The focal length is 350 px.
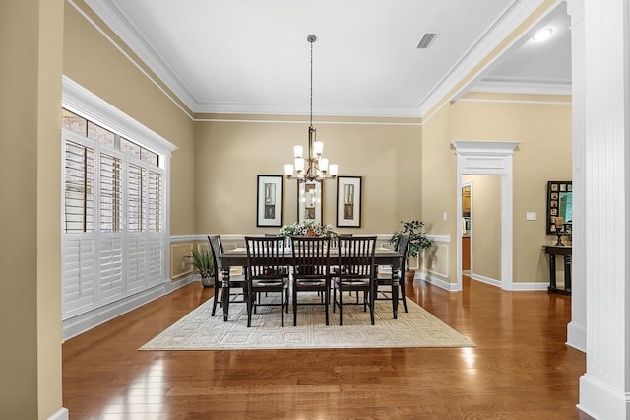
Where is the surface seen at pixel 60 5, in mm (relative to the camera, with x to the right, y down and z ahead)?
(-1242, -997, 1724)

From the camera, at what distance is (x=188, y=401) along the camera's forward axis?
2.07 m

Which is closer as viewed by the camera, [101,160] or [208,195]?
[101,160]

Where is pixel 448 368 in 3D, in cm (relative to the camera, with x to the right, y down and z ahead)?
(97, 115, 257)

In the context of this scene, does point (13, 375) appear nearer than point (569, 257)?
Yes

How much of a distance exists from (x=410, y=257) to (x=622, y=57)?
524cm

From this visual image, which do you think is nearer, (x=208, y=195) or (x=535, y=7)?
(x=535, y=7)

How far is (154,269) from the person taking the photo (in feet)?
16.2

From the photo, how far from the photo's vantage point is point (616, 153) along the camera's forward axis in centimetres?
181

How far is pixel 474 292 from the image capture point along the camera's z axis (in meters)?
5.51

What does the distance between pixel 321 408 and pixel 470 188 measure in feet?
21.5

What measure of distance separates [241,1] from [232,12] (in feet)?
0.74

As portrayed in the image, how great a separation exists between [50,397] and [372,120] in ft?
20.4

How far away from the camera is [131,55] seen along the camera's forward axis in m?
4.19

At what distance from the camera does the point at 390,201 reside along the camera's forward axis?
6.79 m

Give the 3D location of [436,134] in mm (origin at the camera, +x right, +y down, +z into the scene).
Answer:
(2130, -1319, 6188)

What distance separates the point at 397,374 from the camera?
2457mm

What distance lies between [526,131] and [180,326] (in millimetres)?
5848

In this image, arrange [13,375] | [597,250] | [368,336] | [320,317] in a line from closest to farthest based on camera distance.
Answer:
[13,375]
[597,250]
[368,336]
[320,317]

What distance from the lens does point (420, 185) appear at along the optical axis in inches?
269

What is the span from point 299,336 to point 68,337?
208cm

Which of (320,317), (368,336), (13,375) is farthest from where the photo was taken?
(320,317)

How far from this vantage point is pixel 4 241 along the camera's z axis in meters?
1.57
